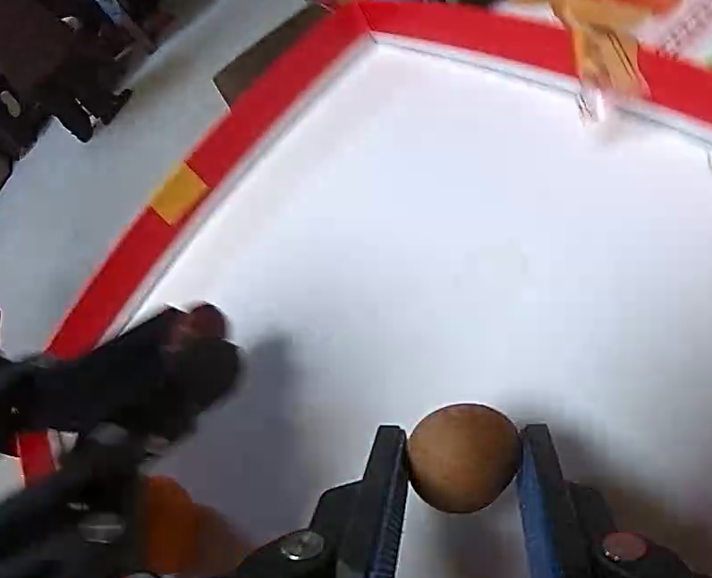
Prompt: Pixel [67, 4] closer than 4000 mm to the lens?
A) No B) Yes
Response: B) Yes

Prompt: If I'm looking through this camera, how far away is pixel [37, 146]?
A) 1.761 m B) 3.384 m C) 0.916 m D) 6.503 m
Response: B) 3.384 m

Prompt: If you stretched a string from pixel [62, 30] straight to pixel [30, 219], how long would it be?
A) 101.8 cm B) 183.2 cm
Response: A) 101.8 cm

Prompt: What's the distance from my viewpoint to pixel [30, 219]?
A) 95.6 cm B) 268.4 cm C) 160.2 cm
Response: B) 268.4 cm

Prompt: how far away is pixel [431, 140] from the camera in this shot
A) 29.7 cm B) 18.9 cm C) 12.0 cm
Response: B) 18.9 cm

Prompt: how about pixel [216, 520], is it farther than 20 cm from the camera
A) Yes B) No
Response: B) No

